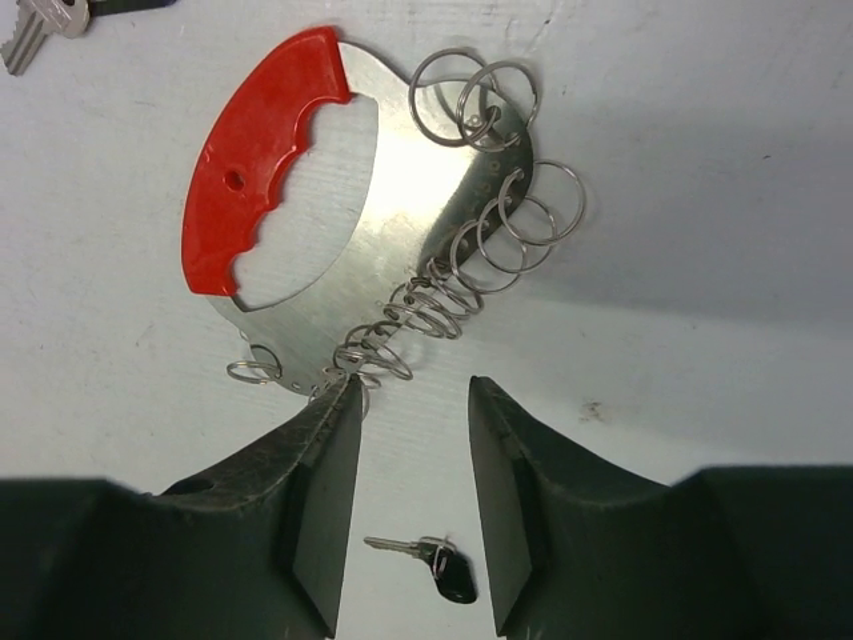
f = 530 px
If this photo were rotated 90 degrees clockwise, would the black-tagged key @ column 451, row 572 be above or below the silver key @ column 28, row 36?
Below
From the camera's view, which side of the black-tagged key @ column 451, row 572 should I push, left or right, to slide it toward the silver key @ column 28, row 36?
Right
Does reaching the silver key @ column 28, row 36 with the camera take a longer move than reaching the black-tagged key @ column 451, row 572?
No
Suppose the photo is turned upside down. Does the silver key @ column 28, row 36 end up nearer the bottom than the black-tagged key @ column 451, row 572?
Yes
